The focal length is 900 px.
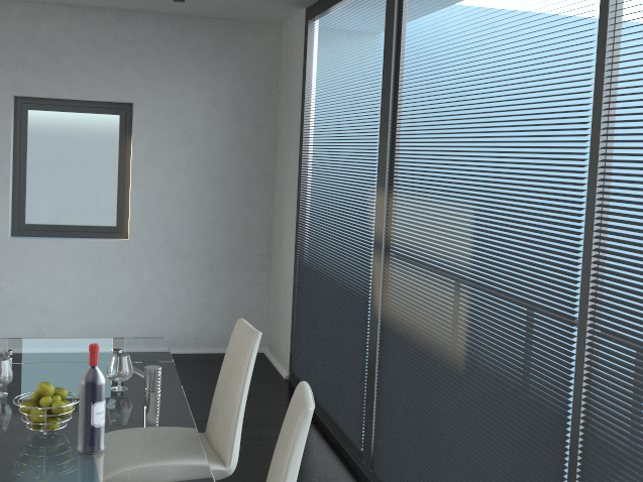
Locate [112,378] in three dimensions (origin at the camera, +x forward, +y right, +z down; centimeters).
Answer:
(338, -78, 51)

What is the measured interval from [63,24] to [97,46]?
0.30m

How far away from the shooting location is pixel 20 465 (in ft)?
8.47

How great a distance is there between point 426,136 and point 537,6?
3.59 ft

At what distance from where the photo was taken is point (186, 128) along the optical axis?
23.4ft

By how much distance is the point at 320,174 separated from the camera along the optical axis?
5890 millimetres

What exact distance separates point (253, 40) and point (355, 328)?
318 centimetres

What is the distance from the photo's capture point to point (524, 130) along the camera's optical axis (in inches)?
120

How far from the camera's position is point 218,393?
144 inches

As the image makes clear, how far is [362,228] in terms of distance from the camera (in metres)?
4.85

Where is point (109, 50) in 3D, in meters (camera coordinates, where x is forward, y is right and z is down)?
(6.94, -1.64, -1.48)

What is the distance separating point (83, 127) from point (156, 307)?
1.55 meters

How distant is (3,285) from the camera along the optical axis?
6938 mm

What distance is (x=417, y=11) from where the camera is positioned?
4.18m

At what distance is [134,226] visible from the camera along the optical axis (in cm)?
713

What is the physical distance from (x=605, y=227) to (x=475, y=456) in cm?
121

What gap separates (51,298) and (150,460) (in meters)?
4.65

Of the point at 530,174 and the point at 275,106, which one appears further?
the point at 275,106

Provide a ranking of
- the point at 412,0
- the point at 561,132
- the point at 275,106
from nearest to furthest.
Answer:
1. the point at 561,132
2. the point at 412,0
3. the point at 275,106

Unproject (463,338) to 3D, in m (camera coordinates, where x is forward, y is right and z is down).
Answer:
(3.53, 0.56, 0.38)

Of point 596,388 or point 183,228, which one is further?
point 183,228

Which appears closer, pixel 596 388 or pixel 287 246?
pixel 596 388

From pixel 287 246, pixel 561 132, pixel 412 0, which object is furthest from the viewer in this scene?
pixel 287 246
